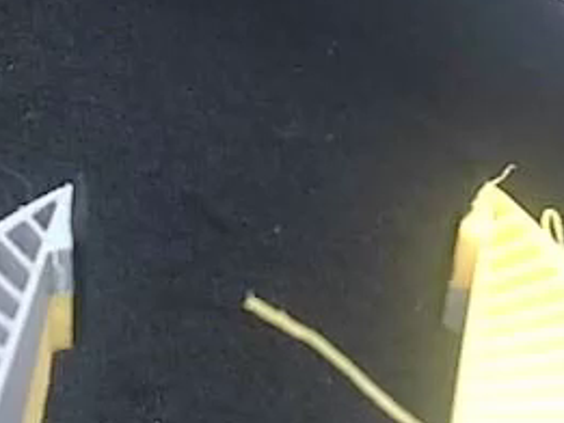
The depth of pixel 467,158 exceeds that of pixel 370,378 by 7.0 cm.
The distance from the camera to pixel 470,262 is 12.5 cm.
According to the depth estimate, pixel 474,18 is 37.2 cm from the camera.
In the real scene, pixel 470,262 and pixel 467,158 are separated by 20.3 cm, point to point.
